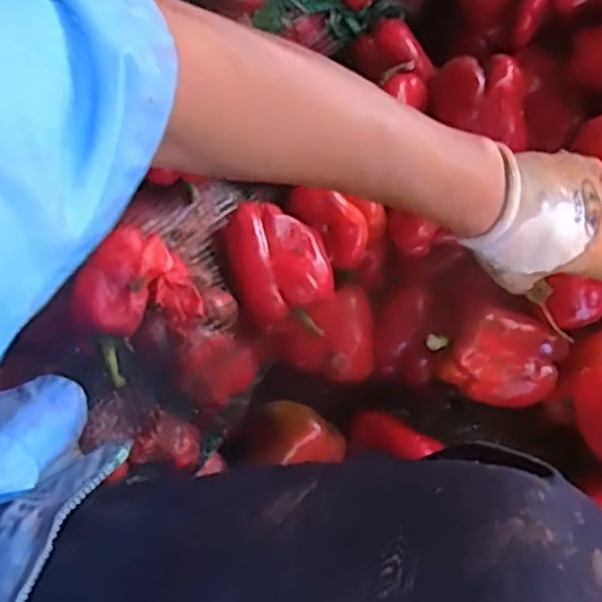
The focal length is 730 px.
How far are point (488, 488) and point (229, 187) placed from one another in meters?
0.456

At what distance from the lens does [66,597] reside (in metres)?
0.340

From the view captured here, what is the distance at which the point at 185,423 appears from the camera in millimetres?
599

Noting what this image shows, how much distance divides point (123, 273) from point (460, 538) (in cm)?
37.5

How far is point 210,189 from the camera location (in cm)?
66.2

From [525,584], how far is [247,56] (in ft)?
0.866

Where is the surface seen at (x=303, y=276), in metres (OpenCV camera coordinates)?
(0.003, -0.019, 0.608)

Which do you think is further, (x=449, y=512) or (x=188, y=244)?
(x=188, y=244)

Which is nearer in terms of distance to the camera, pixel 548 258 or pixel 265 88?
pixel 265 88

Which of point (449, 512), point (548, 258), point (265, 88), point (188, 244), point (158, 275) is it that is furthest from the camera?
point (188, 244)

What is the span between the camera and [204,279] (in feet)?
2.028

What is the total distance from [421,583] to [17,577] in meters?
0.212

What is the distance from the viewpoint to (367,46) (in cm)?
70.1

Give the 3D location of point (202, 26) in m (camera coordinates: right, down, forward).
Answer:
(-0.044, -0.124, 0.346)

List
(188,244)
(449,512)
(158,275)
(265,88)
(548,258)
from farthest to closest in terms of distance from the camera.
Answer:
(188,244)
(158,275)
(548,258)
(265,88)
(449,512)

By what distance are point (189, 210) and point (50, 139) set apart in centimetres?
37.4

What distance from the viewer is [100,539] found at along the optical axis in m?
0.354

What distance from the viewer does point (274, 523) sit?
30.4 centimetres

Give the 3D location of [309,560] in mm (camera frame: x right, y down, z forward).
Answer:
(4, 102, 280)

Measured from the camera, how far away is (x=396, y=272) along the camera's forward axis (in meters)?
0.700

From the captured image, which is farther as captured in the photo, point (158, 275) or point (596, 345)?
point (596, 345)

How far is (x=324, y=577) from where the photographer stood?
0.271 m

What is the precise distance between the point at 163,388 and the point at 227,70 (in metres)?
0.305
